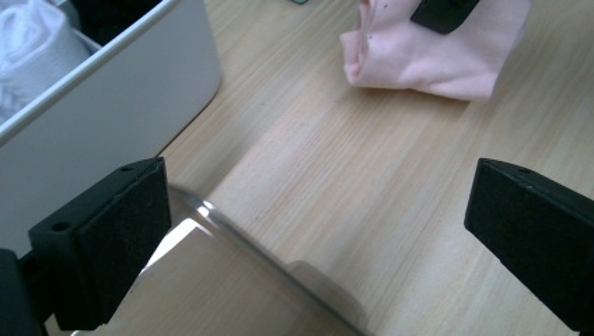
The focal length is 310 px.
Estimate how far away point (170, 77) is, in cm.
15.3
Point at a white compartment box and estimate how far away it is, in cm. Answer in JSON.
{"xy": [119, 98], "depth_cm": 13.3}
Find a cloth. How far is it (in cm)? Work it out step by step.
Location: (426, 52)
Opposite edges: (343, 50), (510, 50)
Apparent size = 510 − 343 = 167 px
Real size ≈ 9.0 cm
Depth = focal length × real size / apparent size = 310 × 9.0 / 167 = 16.7 cm
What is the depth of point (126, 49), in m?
0.122
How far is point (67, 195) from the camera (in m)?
0.140
